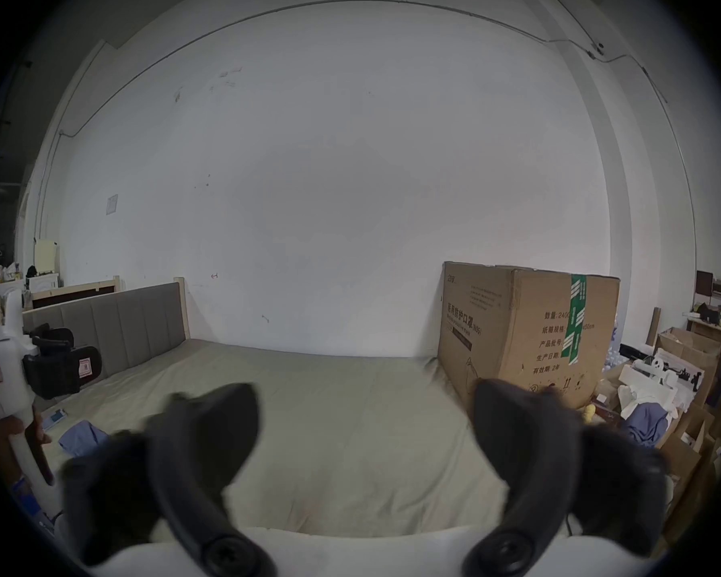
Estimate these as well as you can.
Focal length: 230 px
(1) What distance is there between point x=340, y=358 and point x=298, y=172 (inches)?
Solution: 38.4 inches
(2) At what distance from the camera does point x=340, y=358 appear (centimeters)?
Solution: 111.4 centimeters
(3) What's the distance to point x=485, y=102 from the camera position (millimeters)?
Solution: 930 millimeters
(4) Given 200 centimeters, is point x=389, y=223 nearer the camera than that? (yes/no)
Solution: Yes
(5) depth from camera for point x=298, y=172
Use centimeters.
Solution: 106.0 centimeters
